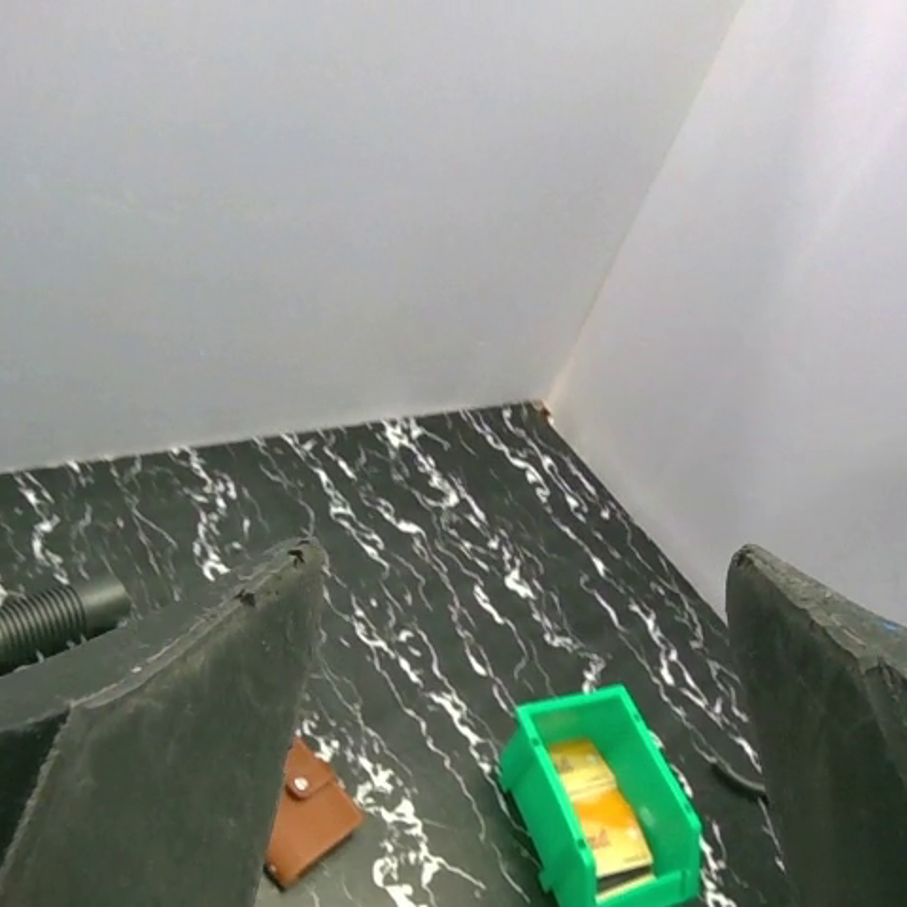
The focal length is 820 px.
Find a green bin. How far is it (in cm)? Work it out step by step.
Location: (596, 717)
Opposite edges: (530, 833), (674, 775)
Span in pixels = √((674 - 530)² + (833 - 775)²) = 155 px
Real span ≈ 13.4 cm
Depth = focal length · real span / span in pixels = 820 · 13.4 / 155 = 70.9 cm
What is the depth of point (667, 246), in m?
1.039
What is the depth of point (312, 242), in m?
0.818
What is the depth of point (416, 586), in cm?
86.6
